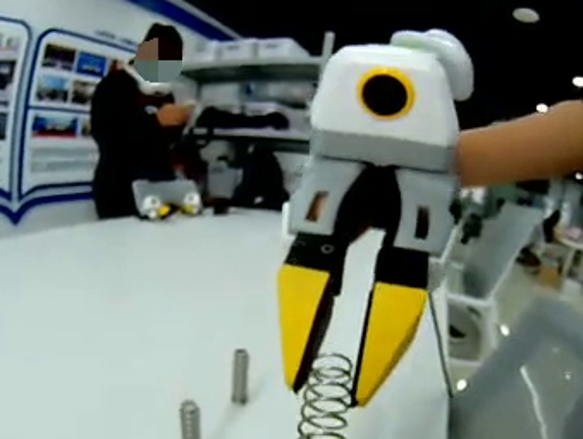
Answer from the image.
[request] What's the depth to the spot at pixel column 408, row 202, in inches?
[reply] About 6.8 in from the camera.
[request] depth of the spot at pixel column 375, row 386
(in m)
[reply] Roughly 0.110 m.
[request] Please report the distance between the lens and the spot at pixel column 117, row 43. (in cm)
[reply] Maybe 230.4 cm.
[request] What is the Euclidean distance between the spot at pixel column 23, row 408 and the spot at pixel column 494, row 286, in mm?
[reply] About 1161 mm.
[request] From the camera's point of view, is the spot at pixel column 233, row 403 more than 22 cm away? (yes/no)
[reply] yes
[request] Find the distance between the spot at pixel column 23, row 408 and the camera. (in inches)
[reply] About 9.6 in from the camera.
